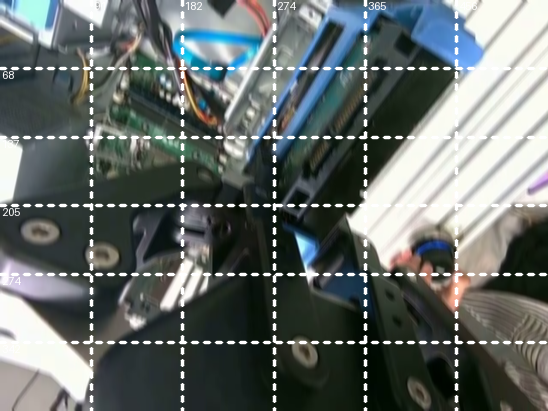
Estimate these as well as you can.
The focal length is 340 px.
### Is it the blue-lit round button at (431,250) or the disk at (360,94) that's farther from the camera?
The blue-lit round button is farther.

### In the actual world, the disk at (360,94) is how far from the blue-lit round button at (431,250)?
Roughly 43.1 centimetres.

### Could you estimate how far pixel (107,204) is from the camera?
It's about 7.8 centimetres away.

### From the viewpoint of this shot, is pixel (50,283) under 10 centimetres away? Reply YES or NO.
YES

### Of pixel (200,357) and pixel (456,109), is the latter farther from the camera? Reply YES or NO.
YES

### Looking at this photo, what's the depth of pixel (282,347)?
6.2 centimetres, roughly.

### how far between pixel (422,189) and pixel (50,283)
I'd say 48.2 centimetres.

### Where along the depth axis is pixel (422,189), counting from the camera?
47.2 centimetres or so.

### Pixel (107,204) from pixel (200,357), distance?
It's about 4.1 centimetres.

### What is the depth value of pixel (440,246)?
The depth is 48.0 centimetres.

